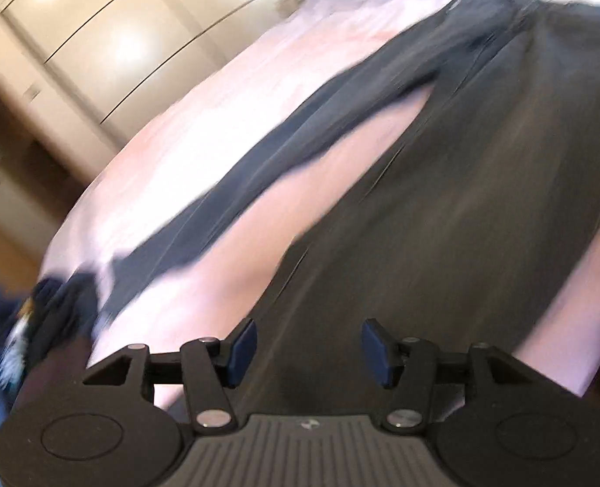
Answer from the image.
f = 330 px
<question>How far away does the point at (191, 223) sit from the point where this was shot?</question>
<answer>Maybe 41.0cm.</answer>
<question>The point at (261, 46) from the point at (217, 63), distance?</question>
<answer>Straight line: 100.8cm.</answer>
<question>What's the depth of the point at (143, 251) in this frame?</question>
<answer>Roughly 45.3cm.</answer>
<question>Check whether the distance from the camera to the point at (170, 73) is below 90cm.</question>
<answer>No.</answer>
